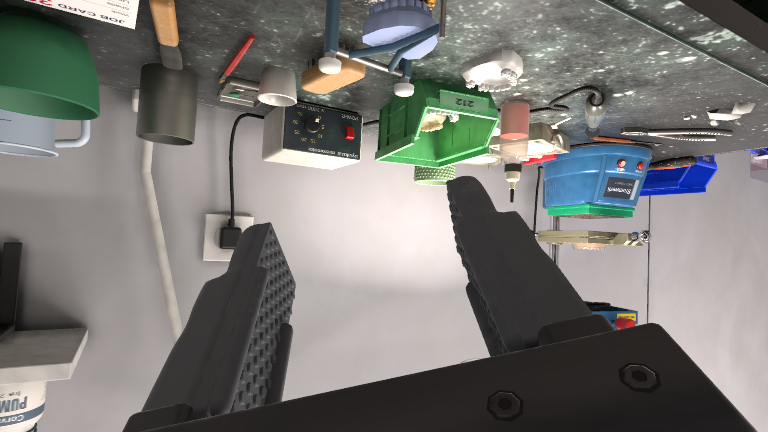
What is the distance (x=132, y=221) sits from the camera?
715mm

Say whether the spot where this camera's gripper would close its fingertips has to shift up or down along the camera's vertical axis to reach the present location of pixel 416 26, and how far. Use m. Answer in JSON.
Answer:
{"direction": "up", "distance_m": 0.133}

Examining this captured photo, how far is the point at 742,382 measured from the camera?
1.766 meters

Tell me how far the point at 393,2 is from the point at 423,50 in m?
0.043

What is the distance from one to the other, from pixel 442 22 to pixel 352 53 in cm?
7.9

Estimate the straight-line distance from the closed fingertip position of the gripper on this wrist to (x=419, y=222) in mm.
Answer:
849

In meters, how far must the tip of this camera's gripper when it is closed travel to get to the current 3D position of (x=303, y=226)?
0.723

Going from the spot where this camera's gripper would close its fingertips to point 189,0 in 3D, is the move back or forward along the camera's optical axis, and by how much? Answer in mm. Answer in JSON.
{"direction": "forward", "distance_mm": 243}

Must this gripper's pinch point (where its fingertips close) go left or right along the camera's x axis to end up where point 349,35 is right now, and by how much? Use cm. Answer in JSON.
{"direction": "left", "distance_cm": 3.0}

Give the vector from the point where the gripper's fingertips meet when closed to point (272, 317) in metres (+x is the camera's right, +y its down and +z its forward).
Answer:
(-0.027, 0.023, -0.025)

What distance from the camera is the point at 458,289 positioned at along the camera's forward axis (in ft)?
3.444

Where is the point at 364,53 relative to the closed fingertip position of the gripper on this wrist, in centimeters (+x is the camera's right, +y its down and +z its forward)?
(-0.9, -12.8, 17.2)

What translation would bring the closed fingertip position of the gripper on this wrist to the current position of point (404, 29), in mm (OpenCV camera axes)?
(20, -133, 141)

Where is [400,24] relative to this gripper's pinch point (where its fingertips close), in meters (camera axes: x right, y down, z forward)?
(0.017, -0.134, 0.136)

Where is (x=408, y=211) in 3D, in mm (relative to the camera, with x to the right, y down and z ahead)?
(55, -10, 983)

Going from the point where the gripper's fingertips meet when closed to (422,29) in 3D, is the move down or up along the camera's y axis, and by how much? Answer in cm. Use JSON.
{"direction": "up", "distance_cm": 13.2}

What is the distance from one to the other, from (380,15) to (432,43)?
43 mm

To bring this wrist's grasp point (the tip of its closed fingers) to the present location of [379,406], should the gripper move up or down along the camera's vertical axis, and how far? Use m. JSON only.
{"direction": "down", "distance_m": 0.020}

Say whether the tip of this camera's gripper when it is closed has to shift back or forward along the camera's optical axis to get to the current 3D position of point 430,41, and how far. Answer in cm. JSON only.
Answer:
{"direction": "forward", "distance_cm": 15.7}

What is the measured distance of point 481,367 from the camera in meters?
0.064
